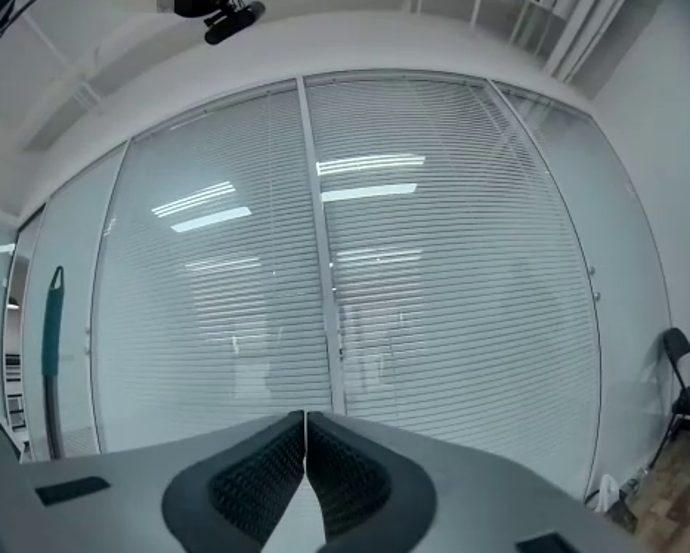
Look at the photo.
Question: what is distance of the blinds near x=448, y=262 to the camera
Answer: The image puts the blinds near x=448, y=262 at a depth of 678 mm.

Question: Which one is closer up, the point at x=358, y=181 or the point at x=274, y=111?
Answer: Out of the point at x=358, y=181 and the point at x=274, y=111, closest to the camera is the point at x=358, y=181.

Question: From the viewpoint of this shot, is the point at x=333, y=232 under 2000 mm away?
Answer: yes

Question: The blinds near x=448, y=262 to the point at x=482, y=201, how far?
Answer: Taking depth into account, the blinds near x=448, y=262 and the point at x=482, y=201 are 289 mm apart.

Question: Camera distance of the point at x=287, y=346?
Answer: The depth at the point at x=287, y=346 is 598 mm.

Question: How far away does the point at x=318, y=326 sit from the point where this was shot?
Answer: The camera is separated from the point at x=318, y=326 by 617 mm.

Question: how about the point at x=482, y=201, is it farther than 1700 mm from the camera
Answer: no

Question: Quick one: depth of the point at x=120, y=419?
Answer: The depth of the point at x=120, y=419 is 484 mm.

